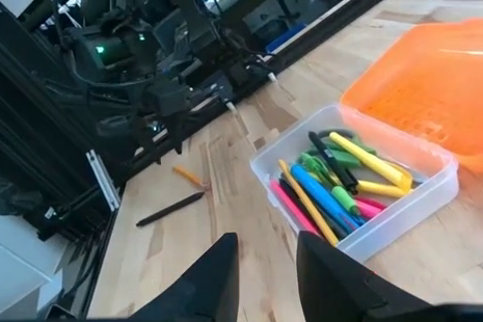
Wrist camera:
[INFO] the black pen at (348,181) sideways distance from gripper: 4 in to the right
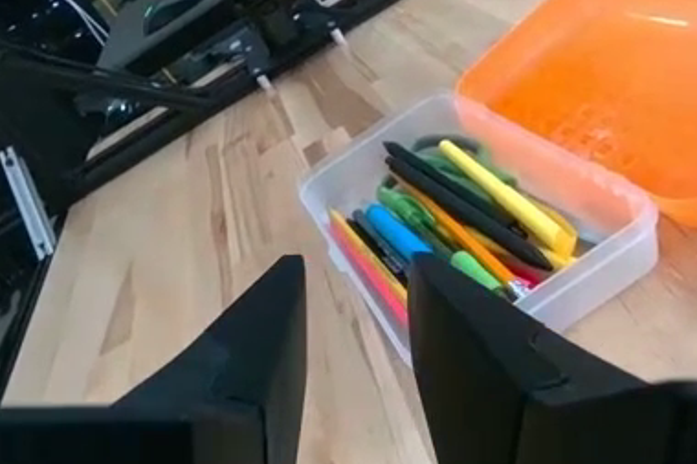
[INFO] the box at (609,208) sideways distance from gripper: 6 in to the right
